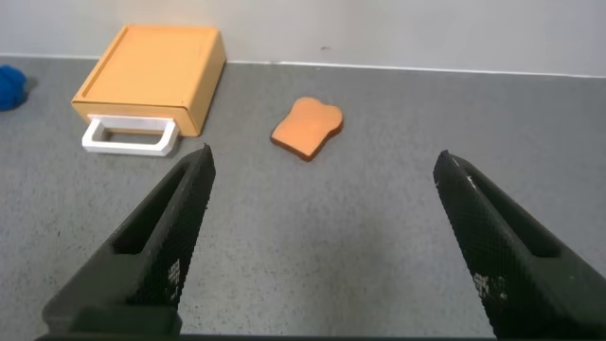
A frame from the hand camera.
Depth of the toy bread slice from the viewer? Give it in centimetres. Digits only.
52.5

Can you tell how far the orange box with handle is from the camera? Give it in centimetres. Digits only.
52.5

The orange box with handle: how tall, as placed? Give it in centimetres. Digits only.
7.8

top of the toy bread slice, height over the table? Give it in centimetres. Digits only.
2.3

